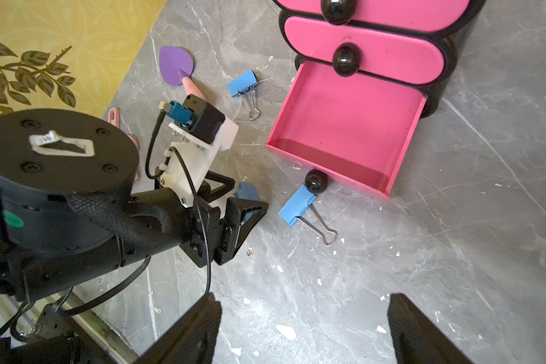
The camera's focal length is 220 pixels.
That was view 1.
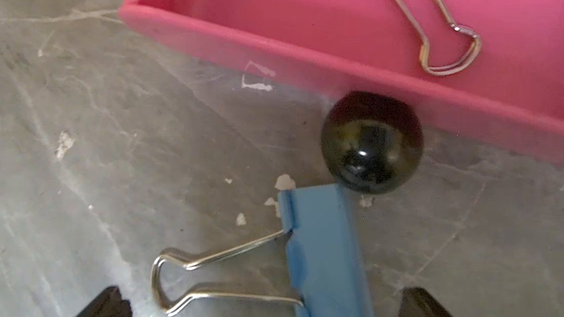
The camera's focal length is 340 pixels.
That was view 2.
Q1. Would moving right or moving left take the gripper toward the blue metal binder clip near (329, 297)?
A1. right

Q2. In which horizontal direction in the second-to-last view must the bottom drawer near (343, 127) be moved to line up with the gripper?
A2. left

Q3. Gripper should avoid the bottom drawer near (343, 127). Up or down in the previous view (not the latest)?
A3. down

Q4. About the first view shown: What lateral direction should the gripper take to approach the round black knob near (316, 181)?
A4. right

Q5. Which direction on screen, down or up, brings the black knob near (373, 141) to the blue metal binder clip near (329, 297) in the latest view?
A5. down

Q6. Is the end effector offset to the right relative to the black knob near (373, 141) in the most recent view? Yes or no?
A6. no

